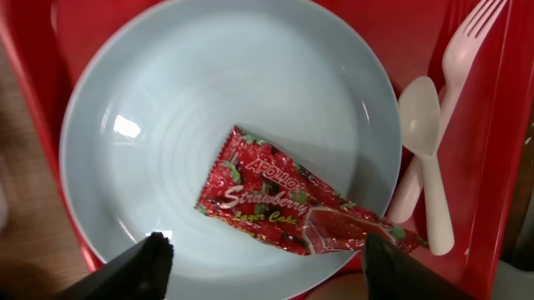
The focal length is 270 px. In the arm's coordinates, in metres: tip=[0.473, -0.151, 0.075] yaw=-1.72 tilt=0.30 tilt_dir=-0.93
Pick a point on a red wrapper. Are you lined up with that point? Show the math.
Red wrapper: pixel (269, 200)
Where the gripper would land: (241, 179)
Error right in the picture ≈ 0.016 m
Error up in the picture ≈ -0.014 m
Picture right, in the arm's axes = (cos(yaw), sin(yaw)) = (cos(-1.72), sin(-1.72)) = (-0.149, -0.989)
Picture up, in the arm's axes = (-sin(yaw), cos(yaw)) = (0.989, -0.149)
Move = error right × picture right + error up × picture up = 0.016 × (-0.149, -0.989) + (-0.014) × (0.989, -0.149) = (-0.016, -0.014) m
Goal = tip + move = (0.473, -0.151) + (-0.016, -0.014) = (0.457, -0.165) m
Length of the move = √((-0.016)² + (-0.014)²) = 0.021 m
Lined up (within 0.02 m)? 0.021 ≥ 0.02, so no
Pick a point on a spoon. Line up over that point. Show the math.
Spoon: pixel (420, 117)
Where the gripper would land: (241, 179)
Error right in the picture ≈ 0.113 m
Error up in the picture ≈ 0.036 m
Picture right, in the arm's axes = (cos(yaw), sin(yaw)) = (cos(-1.72), sin(-1.72)) = (-0.149, -0.989)
Picture up, in the arm's axes = (-sin(yaw), cos(yaw)) = (0.989, -0.149)
Move = error right × picture right + error up × picture up = 0.113 × (-0.149, -0.989) + 0.036 × (0.989, -0.149) = (0.019, -0.117) m
Goal = tip + move = (0.473, -0.151) + (0.019, -0.117) = (0.492, -0.268) m
Length of the move = √(0.019² + (-0.117)²) = 0.119 m
Lined up already (within 0.02 m)? 0.119 ≥ 0.02, so no
